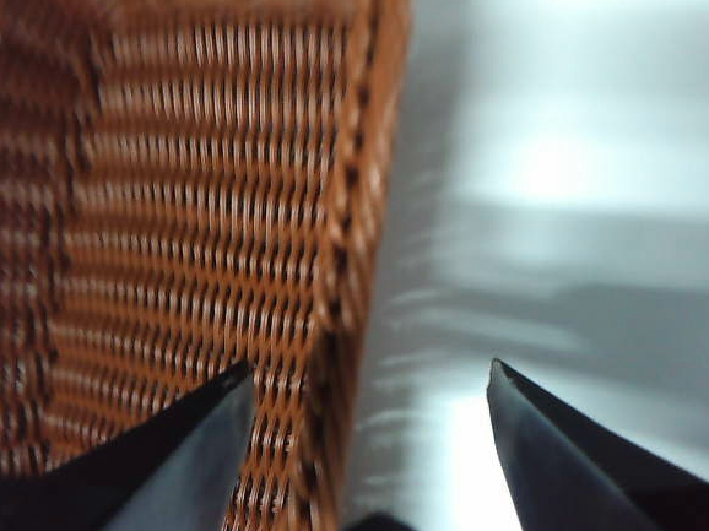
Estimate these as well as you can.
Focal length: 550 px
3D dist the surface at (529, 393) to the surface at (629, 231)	9.2 centimeters.
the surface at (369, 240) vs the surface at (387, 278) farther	The surface at (387, 278).
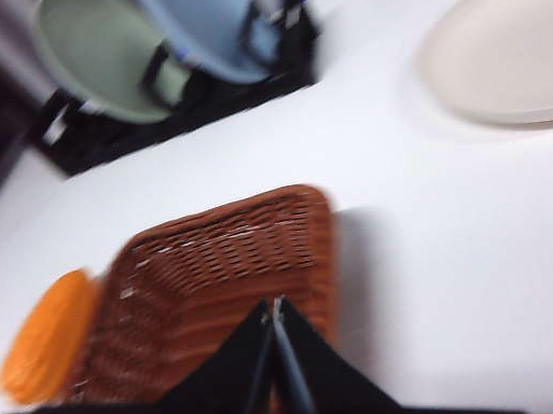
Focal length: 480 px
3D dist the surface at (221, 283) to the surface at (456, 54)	28.6 centimeters.
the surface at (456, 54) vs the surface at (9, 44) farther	The surface at (9, 44).
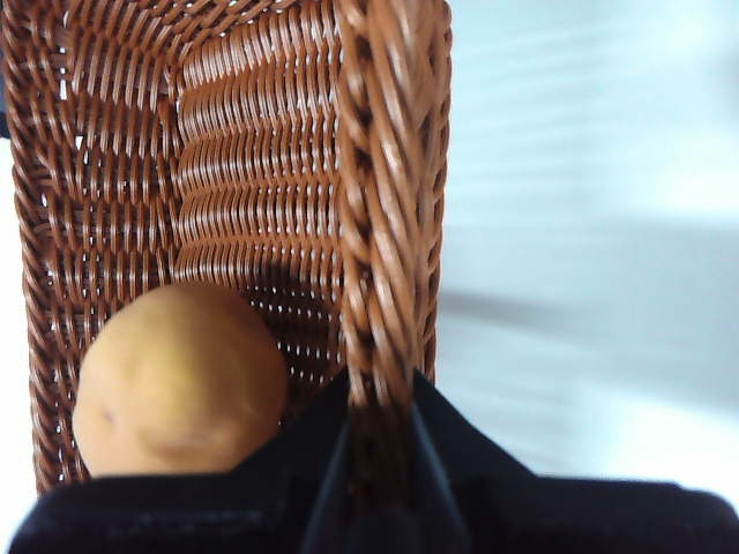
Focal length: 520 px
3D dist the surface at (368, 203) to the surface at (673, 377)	16.2 centimeters.
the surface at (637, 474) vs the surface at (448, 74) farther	The surface at (637, 474).
